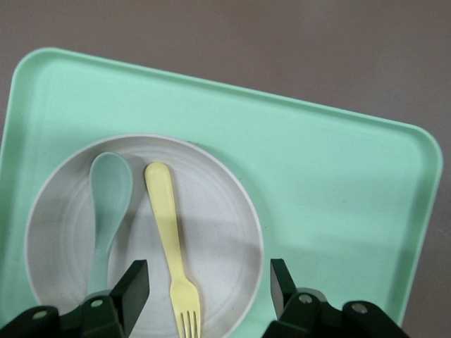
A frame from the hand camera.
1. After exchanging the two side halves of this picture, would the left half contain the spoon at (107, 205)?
No
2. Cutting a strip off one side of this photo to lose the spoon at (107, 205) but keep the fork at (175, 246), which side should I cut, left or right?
Left
